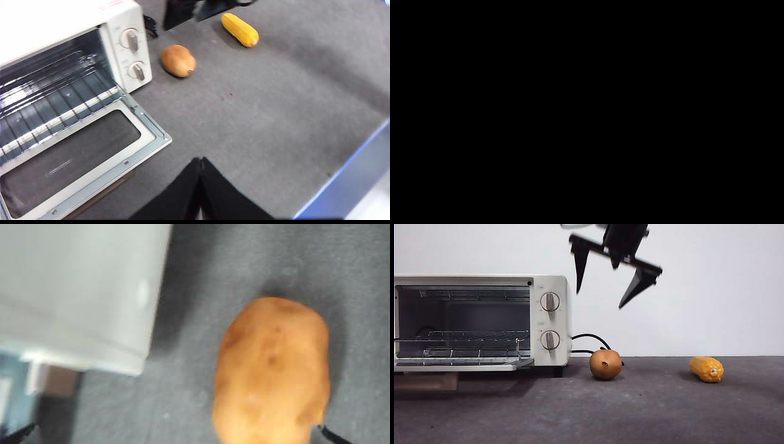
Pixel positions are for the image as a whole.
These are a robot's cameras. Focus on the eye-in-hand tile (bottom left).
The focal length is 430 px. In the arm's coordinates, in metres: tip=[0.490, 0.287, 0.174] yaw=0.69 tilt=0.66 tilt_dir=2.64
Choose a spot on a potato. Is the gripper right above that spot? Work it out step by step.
Potato: pixel (272, 380)
Spot straight below the gripper: (233, 442)
Offset right in the image: about 0.022 m
Offset up in the image: about 0.033 m
Image right, in the arm's axes = (cos(yaw), sin(yaw)) = (cos(0.69), sin(0.69)) = (0.771, 0.637)
Image up, in the arm's axes = (-sin(yaw), cos(yaw)) = (-0.637, 0.771)
Move = offset right * image right + offset up * image up = 0.022 * (0.771, 0.637) + 0.033 * (-0.637, 0.771) = (-0.004, 0.039) m
New position = tip + move = (0.490, 0.287) + (-0.004, 0.039) = (0.486, 0.326) m
Distance to move = sqrt((-0.004)^2 + 0.039^2) = 0.039 m
Lined up (within 0.02 m)? 0.039 >= 0.02, so no
